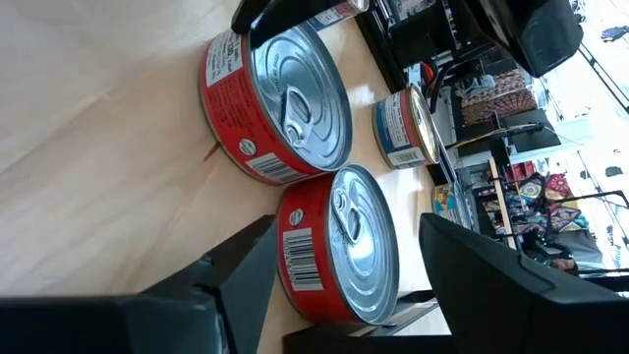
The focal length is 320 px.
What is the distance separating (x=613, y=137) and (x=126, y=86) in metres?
4.890

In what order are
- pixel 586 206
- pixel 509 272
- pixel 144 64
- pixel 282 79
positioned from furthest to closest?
pixel 586 206 → pixel 282 79 → pixel 144 64 → pixel 509 272

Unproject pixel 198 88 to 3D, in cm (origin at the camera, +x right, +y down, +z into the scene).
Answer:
(-5.2, -4.1, 14.8)

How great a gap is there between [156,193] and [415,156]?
26.6 centimetres

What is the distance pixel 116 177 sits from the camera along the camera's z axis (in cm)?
10.7

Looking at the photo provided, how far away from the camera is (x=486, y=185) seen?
3568 mm

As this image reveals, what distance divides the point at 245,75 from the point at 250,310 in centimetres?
9.1

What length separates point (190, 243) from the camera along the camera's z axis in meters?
0.125

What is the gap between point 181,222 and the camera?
124mm

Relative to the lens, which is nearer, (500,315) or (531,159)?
(500,315)

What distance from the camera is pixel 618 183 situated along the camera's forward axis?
133.84 inches

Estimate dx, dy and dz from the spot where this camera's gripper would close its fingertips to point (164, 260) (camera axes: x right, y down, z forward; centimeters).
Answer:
(-6.3, 1.2, 0.5)

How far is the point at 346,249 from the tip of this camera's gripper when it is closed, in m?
0.055

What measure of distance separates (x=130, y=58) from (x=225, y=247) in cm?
8.9

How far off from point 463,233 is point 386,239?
0.116m

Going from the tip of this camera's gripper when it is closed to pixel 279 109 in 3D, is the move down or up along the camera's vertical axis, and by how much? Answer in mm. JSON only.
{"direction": "up", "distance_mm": 48}

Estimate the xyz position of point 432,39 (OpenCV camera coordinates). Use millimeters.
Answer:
(145, -161, 376)

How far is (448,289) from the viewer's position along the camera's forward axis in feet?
0.283

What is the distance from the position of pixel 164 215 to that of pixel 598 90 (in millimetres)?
5137

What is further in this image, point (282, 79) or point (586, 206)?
point (586, 206)

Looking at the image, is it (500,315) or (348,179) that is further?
(348,179)

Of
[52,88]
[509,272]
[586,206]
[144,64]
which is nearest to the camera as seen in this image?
[509,272]

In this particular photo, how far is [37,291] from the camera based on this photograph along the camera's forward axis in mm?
83

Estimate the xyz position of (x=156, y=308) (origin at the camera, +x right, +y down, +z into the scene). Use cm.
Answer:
(-2.0, 1.7, 4.2)

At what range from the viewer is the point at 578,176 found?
3609 millimetres

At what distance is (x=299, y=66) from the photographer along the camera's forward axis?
0.167m

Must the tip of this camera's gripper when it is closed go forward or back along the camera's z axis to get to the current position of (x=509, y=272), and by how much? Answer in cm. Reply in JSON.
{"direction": "back", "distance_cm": 4.4}
